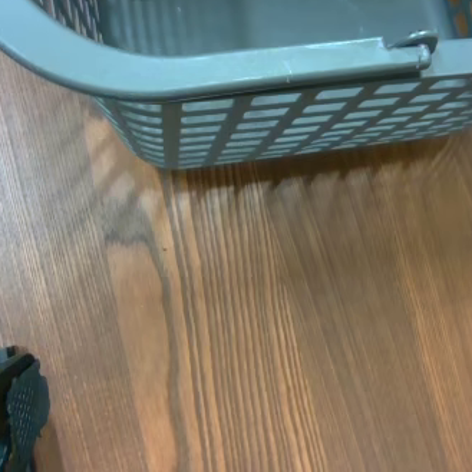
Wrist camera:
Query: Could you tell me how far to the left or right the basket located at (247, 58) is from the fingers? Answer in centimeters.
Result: left 1.1 centimetres
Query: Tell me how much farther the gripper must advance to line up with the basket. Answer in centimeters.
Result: 10.9 centimetres
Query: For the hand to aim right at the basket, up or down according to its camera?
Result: up
